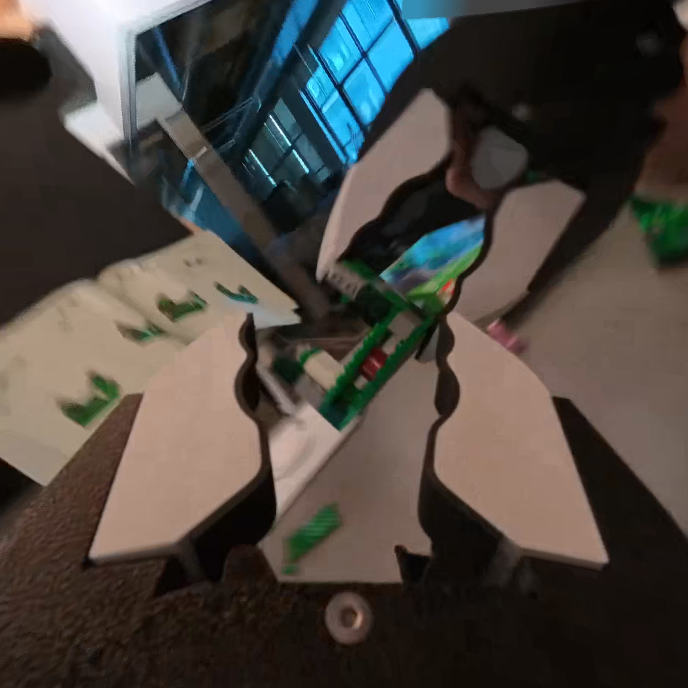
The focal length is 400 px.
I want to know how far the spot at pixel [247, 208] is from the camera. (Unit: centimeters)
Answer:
about 395.4 centimeters
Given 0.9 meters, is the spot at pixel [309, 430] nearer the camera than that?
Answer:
yes
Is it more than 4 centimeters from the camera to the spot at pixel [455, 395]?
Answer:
yes
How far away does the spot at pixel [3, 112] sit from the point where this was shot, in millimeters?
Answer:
about 524 millimeters
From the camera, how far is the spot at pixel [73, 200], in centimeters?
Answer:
about 51.4 centimeters
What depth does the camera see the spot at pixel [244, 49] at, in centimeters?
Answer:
about 463.3 centimeters
